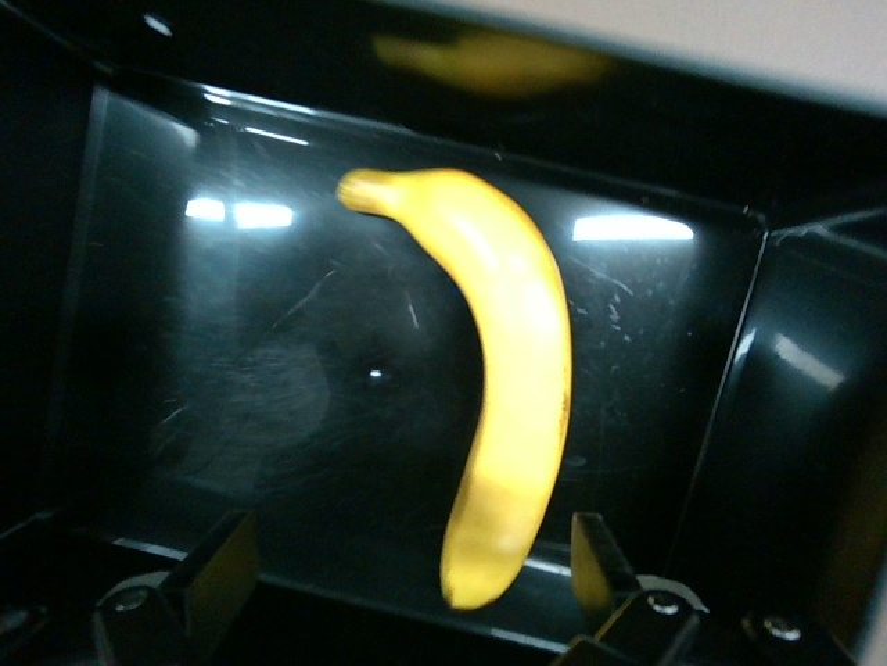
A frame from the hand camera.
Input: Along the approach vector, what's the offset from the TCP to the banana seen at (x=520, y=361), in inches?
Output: 1.6 inches
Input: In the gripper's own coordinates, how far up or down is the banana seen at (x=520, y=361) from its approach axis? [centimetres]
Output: 5.1 centimetres up
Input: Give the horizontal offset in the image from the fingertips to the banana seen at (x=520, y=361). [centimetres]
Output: 3.7 centimetres right
